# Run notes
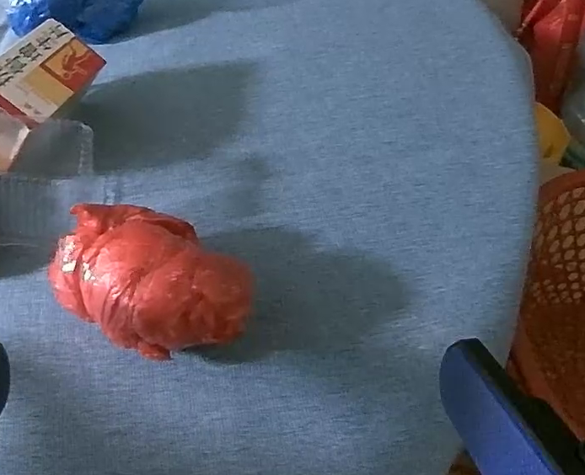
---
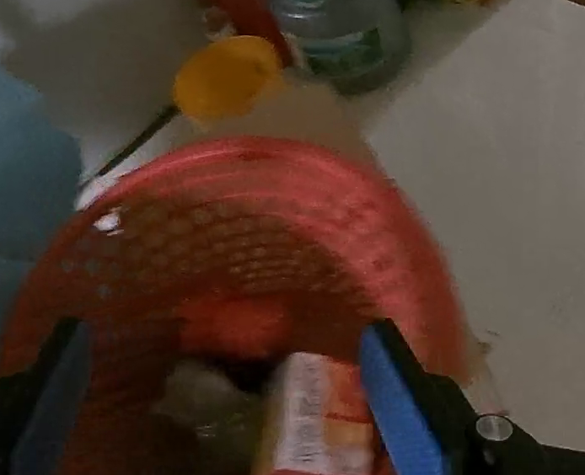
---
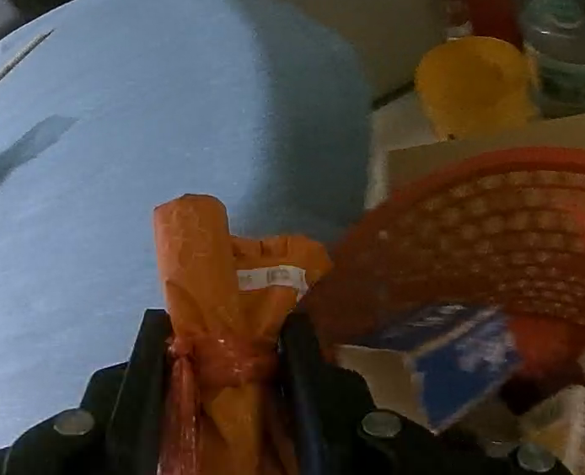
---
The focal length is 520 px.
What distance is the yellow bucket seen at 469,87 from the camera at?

Approximately 0.831 metres.

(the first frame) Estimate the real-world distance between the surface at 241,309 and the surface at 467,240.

Approximately 0.116 metres.

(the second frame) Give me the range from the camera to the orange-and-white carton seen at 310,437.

Approximately 0.253 metres.

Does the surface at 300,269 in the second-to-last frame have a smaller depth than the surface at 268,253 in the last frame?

No.

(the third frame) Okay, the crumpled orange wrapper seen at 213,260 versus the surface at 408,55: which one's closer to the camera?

The crumpled orange wrapper seen at 213,260.

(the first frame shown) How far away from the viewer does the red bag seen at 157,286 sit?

Approximately 0.162 metres.

